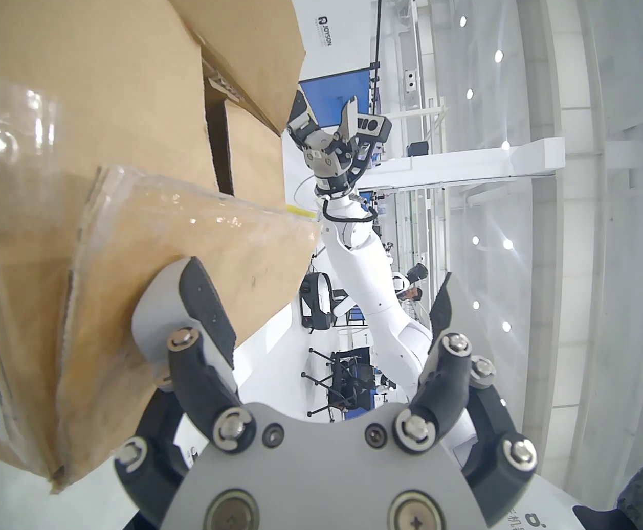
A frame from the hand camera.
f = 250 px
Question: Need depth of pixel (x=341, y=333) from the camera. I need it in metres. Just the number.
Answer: 4.73

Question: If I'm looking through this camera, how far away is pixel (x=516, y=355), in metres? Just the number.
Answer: 6.31

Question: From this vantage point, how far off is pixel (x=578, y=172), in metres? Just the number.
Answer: 5.08

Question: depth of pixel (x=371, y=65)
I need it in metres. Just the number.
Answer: 2.63

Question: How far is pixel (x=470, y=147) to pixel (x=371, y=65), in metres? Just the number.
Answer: 5.49

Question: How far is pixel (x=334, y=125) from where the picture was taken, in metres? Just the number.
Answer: 4.06

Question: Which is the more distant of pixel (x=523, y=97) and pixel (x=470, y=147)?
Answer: pixel (x=470, y=147)

